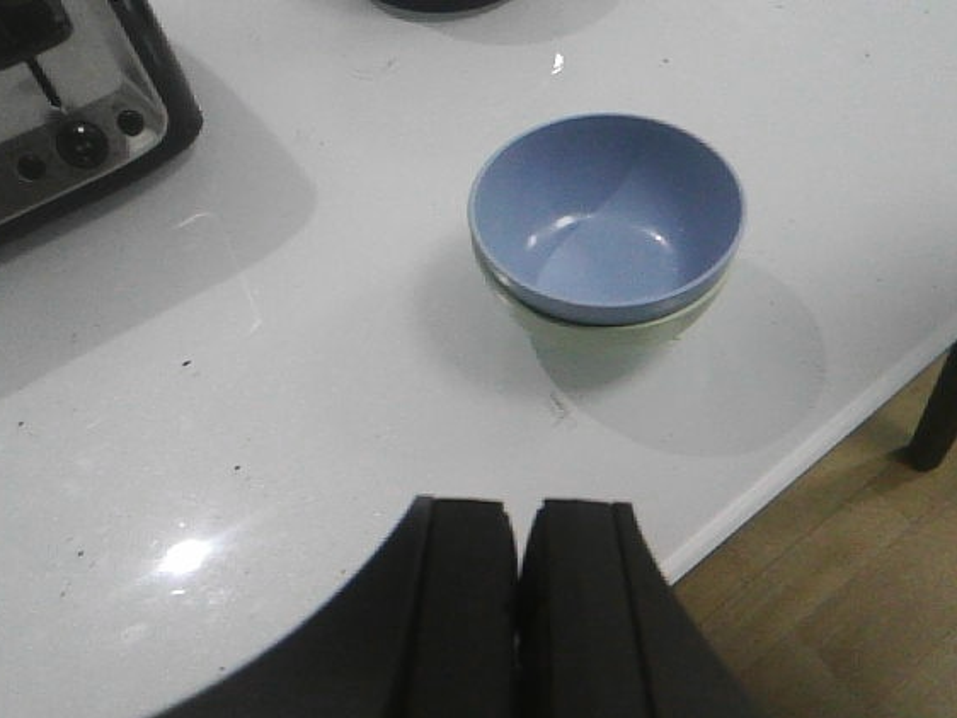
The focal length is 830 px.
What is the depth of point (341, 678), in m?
0.07
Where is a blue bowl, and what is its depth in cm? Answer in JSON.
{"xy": [608, 213], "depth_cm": 46.7}
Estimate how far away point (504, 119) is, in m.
0.56
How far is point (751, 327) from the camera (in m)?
0.45
